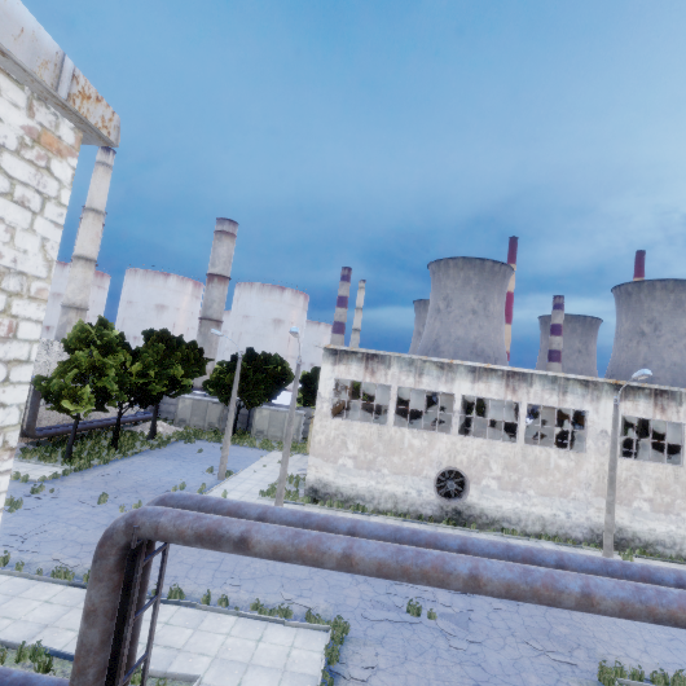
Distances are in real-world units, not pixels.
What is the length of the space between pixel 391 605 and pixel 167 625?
778cm

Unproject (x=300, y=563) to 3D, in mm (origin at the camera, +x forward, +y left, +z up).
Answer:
(7558, 734, -3930)

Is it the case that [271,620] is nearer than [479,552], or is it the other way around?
[479,552]

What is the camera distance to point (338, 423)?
88.3ft

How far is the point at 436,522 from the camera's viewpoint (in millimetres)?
25850

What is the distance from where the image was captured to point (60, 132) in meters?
5.07

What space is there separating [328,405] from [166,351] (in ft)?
60.4

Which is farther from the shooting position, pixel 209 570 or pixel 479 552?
pixel 209 570

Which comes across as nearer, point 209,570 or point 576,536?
point 209,570

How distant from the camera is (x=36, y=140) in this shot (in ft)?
15.7

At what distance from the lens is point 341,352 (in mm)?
27303

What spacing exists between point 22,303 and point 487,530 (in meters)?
26.9

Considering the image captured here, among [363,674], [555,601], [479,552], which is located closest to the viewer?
[555,601]

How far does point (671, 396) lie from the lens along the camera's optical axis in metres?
25.1

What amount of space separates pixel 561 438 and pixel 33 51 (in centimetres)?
4819

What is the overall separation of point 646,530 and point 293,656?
76.1 ft

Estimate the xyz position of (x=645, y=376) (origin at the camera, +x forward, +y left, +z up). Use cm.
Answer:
(1907, -1420, -154)

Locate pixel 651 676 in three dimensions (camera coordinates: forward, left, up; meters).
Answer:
(13.09, -9.71, -10.45)

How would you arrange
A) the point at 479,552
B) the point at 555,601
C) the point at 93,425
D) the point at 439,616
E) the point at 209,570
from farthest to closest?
the point at 93,425 → the point at 209,570 → the point at 439,616 → the point at 479,552 → the point at 555,601

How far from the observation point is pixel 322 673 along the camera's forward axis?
11753 millimetres

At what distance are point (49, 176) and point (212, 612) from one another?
14.3 meters

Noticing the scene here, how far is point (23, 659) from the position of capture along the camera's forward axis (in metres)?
11.2

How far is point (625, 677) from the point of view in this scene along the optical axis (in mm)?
13036
